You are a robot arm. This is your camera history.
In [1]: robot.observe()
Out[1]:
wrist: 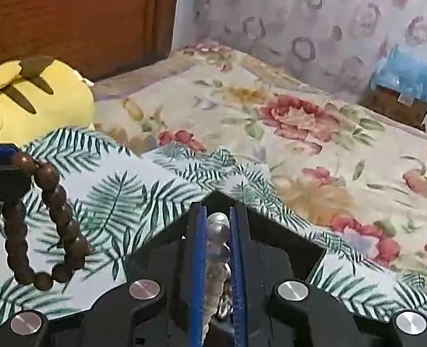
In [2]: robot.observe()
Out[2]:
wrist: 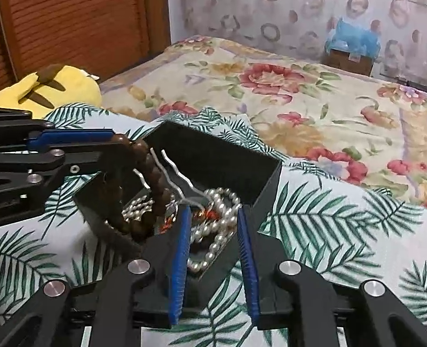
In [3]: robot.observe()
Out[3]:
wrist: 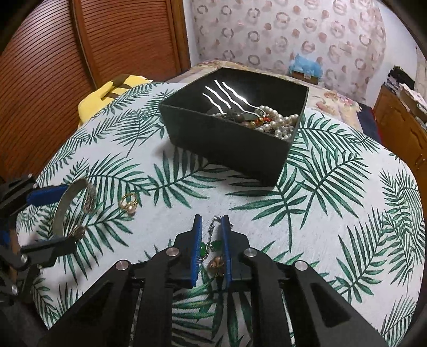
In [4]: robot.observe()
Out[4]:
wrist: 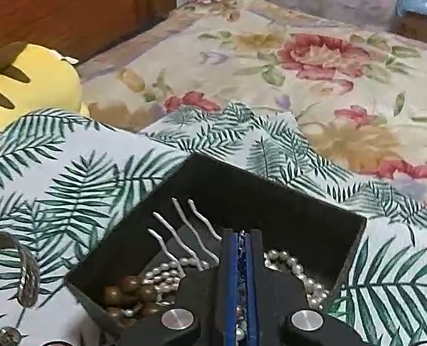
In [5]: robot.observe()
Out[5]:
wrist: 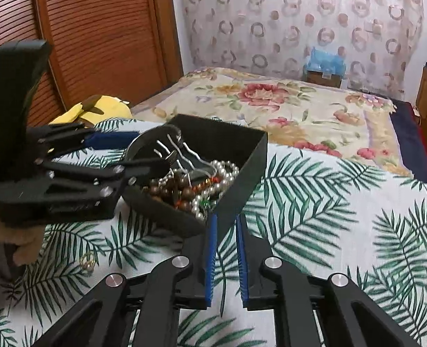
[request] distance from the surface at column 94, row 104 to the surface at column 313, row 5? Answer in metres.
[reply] 1.82 m
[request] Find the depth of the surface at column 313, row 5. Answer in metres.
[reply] 1.26 m
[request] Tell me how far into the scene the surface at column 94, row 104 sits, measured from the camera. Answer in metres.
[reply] 0.67 m
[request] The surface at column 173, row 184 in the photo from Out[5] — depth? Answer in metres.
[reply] 0.23 m
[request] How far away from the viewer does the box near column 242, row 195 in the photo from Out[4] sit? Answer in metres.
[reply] 0.26 m
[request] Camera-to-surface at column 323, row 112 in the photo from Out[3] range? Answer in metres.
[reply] 0.71 m
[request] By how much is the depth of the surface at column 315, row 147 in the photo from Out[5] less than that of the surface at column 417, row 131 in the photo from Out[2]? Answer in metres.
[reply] 0.11 m
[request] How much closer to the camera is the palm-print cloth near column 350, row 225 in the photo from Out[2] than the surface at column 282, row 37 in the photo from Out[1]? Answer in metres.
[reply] 1.87 m
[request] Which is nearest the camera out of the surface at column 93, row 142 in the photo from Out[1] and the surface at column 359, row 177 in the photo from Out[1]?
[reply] The surface at column 93, row 142 in the photo from Out[1]
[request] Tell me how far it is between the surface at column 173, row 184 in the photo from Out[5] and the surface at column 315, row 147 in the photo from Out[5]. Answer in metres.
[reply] 0.63 m
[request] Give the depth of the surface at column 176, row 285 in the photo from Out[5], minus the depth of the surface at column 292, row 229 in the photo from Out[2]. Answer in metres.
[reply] -0.17 m
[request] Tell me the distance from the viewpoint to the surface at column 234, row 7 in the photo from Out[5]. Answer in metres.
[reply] 1.55 m
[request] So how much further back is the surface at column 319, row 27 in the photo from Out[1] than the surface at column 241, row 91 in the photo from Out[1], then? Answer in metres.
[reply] 0.64 m
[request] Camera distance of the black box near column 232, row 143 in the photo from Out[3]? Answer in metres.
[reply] 0.13 m
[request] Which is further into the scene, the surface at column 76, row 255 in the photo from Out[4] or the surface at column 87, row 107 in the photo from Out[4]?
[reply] The surface at column 87, row 107 in the photo from Out[4]
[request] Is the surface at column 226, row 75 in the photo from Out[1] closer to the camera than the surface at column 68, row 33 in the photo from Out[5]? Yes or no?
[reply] No
